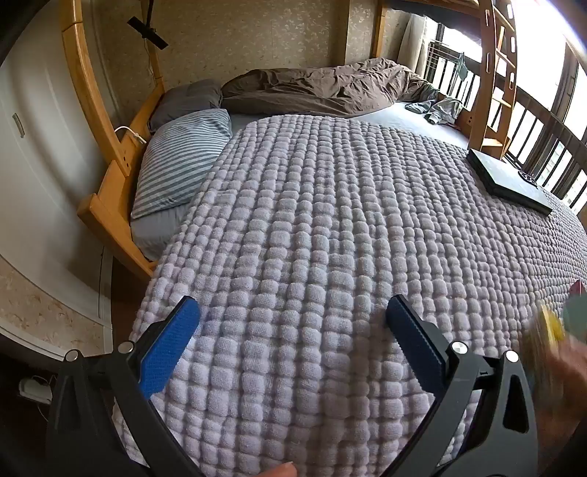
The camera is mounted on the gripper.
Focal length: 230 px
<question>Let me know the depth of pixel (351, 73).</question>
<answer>56.4 in</answer>
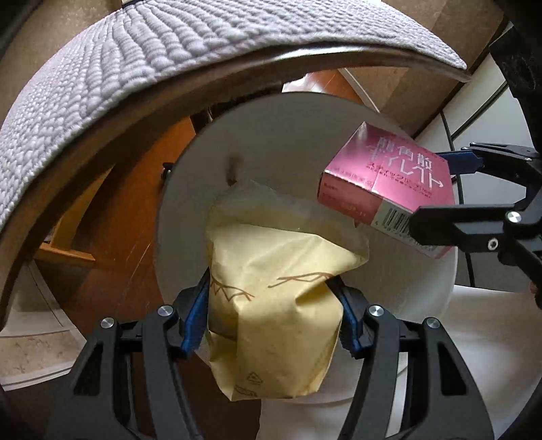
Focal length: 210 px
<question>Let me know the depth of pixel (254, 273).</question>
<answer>2.9 in</answer>
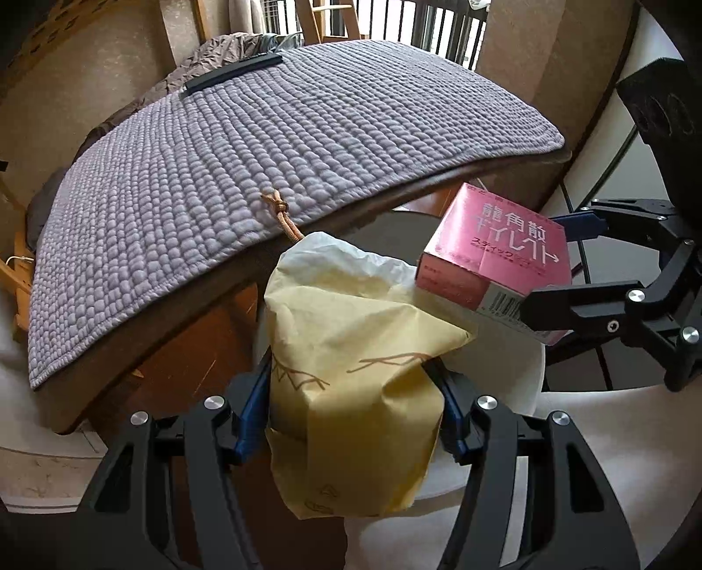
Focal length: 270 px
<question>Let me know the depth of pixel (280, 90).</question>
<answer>9.6 in</answer>
